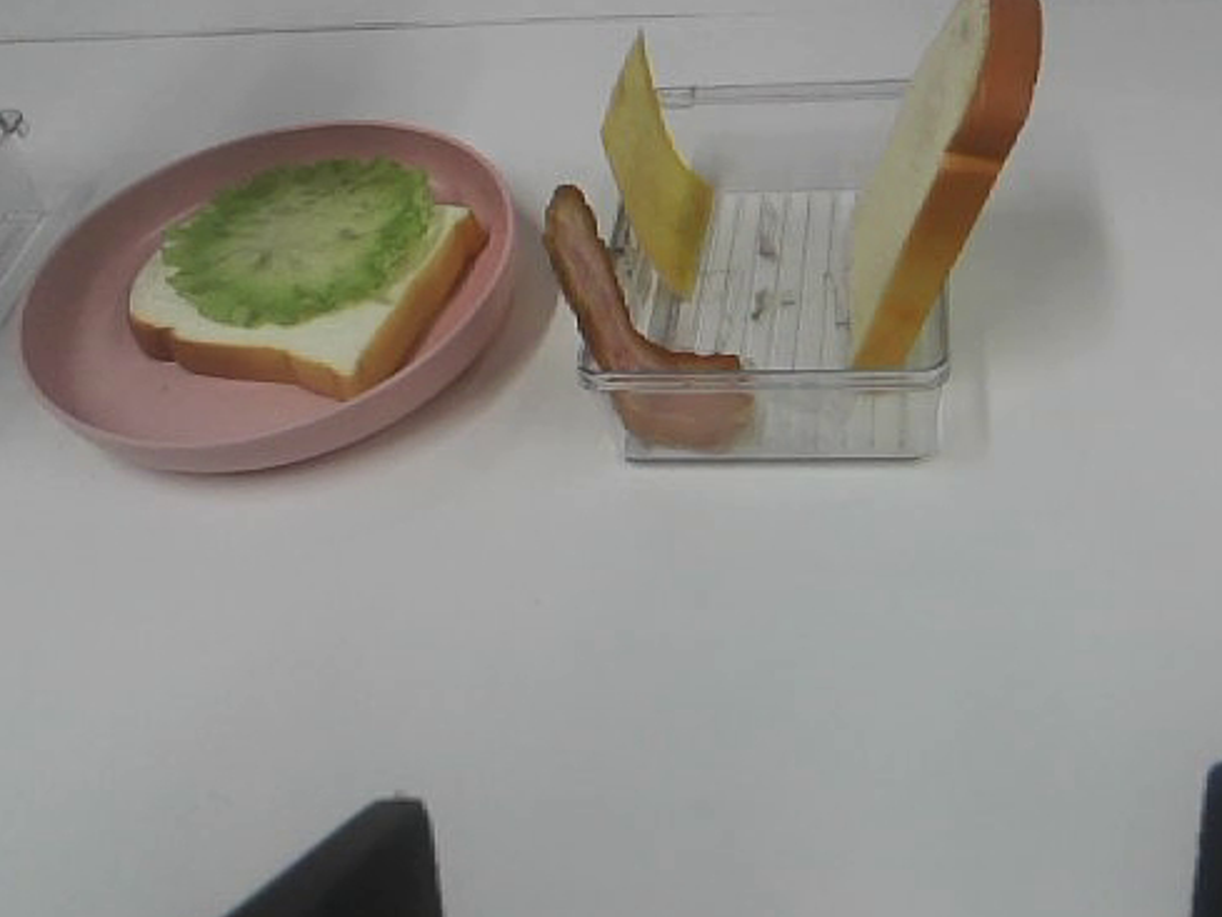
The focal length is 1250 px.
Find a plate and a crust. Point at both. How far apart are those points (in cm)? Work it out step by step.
Plate: pixel (163, 416), depth ~ 51.0 cm
Crust: pixel (998, 113), depth ~ 40.8 cm
Difference across the image ~ 33.3 cm
Depth difference = 51.0 - 40.8 = 10.2 cm
Total distance = sqrt(difference across the image**2 + depth difference**2) = sqrt(33.3**2 + 10.2**2) = 34.8 cm
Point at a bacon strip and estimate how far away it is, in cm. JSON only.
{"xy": [675, 421], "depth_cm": 46.1}
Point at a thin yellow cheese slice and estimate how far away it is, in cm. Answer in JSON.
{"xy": [663, 191], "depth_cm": 53.7}
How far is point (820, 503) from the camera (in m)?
0.462
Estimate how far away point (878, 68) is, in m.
0.647
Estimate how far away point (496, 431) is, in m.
0.499
